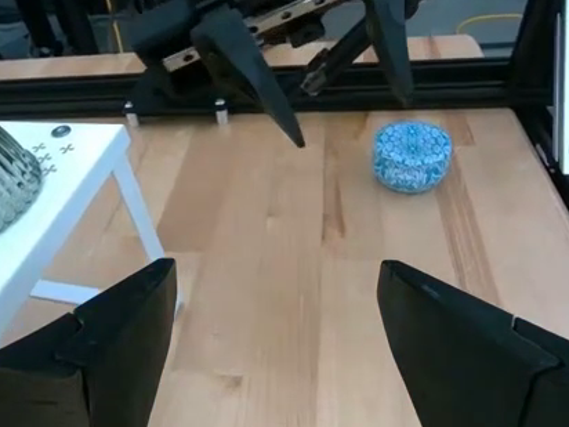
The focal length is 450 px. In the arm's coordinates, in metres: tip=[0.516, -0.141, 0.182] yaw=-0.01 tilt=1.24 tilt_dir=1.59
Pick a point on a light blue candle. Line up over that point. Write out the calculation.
Light blue candle: at (413, 155)
Going straight down, the gripper lands: below the picture
Error right in the picture ≈ 0.125 m
Error up in the picture ≈ 0.232 m
Picture right, in the arm's axes = (cos(yaw), sin(yaw)) = (cos(-0.01), sin(-0.01)) = (1.000, -0.010)
Picture up, in the arm's axes = (-sin(yaw), cos(yaw)) = (0.010, 1.000)
Move = error right · picture right + error up · picture up = 0.125 · (1.000, -0.010) + 0.232 · (0.010, 1.000) = (0.127, 0.231) m
New position = tip + move = (0.516, -0.141) + (0.127, 0.231) = (0.643, 0.090) m
Length of the move = √(0.127² + 0.231²) = 0.264 m
Lined up to begin with (within 0.02 m)? 0.264 ≥ 0.02, so no
